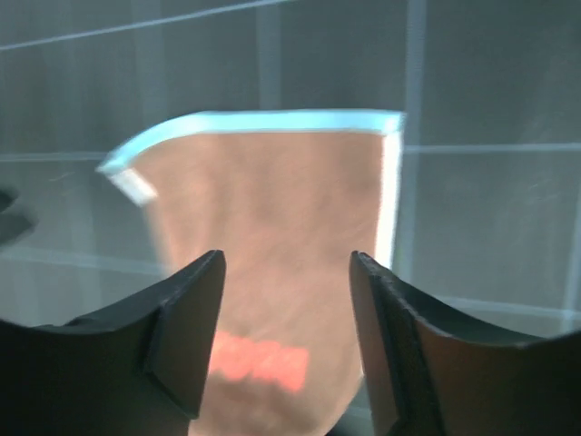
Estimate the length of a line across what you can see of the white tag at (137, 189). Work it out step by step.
Physical size ~ 3.6 cm
Opposite edges: (120, 173), (149, 200)
Size in pixels = sqrt((149 - 120)**2 + (200 - 173)**2) = 40 px
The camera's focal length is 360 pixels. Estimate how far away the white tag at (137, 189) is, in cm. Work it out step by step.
Distance = focal length * physical size / size in pixels = 360 * 3.6 / 40 = 32.4 cm
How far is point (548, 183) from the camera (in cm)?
22.1
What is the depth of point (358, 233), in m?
0.267
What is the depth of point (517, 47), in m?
0.213
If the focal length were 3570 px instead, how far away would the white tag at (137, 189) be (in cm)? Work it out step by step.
Distance = focal length * physical size / size in pixels = 3570 * 3.6 / 40 = 321.3 cm
